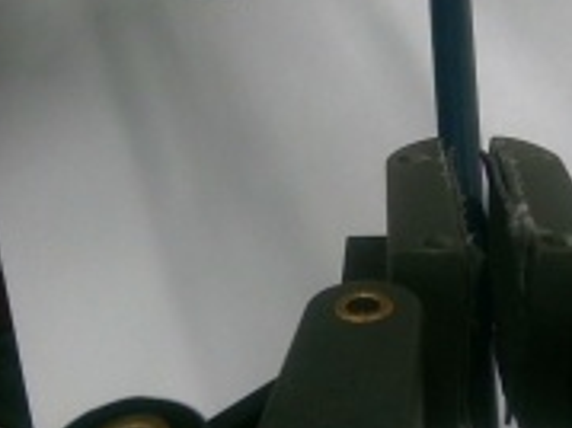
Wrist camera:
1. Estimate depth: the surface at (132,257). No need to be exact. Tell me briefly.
Depth: 274mm.
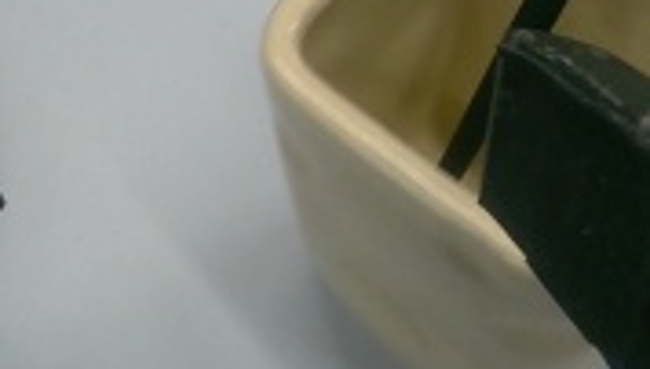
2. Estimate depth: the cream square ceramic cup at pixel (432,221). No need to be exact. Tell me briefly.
Depth: 138mm.
